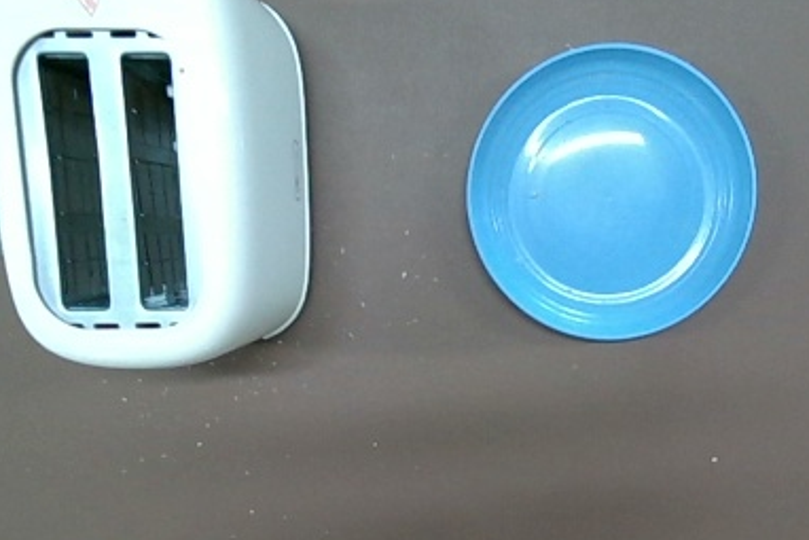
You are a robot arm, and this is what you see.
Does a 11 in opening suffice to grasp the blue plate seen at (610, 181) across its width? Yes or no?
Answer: yes
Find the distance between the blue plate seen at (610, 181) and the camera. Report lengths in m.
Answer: ~0.575 m
